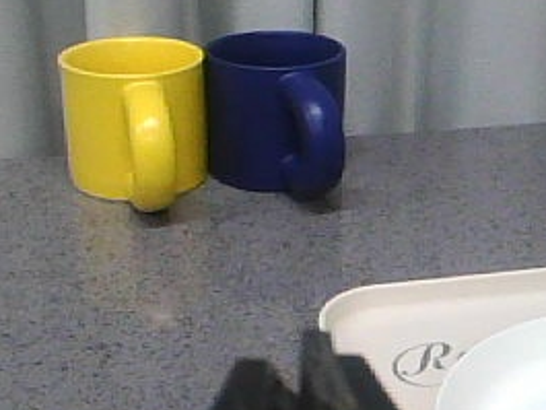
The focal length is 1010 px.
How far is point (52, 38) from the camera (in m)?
0.682
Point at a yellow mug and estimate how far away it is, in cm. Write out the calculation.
Pixel: (134, 99)
Edges: (66, 126), (202, 122)
Apparent span = √((202 - 66)² + (126 - 122)²) = 136 px
Actual span ≈ 8.2 cm
Depth = focal length × actual span / apparent span = 1010 × 8.2 / 136 = 60.9 cm
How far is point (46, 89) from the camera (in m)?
0.690
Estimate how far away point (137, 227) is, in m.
0.583
